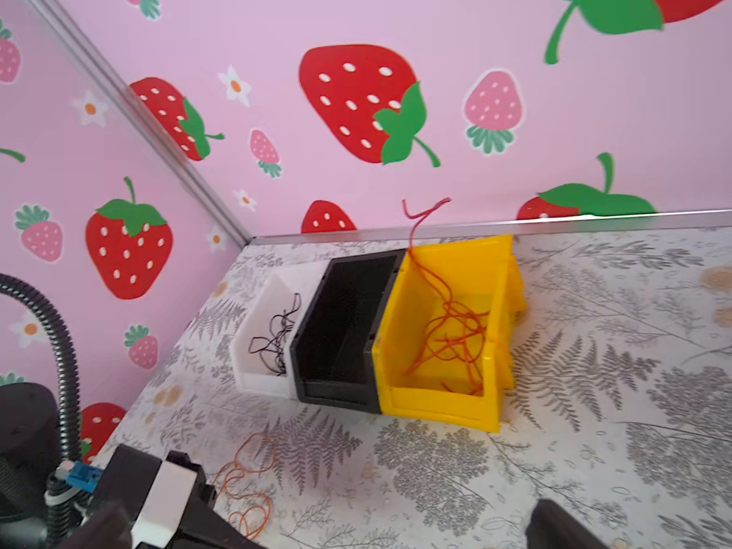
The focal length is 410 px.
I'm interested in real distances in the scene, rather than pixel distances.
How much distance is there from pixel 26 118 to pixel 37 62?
0.311ft

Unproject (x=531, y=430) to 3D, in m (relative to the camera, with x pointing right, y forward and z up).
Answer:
(0.148, 0.378, -0.133)

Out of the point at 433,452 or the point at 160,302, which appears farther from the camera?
the point at 160,302

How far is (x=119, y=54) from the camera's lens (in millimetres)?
706

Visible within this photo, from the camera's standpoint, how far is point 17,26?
25.55 inches

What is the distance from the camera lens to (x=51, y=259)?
686mm

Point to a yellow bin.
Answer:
(440, 407)

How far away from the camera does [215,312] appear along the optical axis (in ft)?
2.636

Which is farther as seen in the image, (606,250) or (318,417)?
(318,417)

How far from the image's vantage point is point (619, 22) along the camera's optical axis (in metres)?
0.381

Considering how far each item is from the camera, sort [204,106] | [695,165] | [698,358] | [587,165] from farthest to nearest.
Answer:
1. [204,106]
2. [587,165]
3. [695,165]
4. [698,358]

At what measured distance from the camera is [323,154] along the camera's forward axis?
665 mm

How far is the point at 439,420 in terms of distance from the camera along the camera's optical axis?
39.4 cm

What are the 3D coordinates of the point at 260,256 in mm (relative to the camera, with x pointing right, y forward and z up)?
(-232, 864, 36)

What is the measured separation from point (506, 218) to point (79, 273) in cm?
74.7

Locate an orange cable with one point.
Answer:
(255, 512)

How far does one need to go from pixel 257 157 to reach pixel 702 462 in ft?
2.316

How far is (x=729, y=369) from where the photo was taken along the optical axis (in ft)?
1.122

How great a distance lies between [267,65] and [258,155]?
0.605 feet
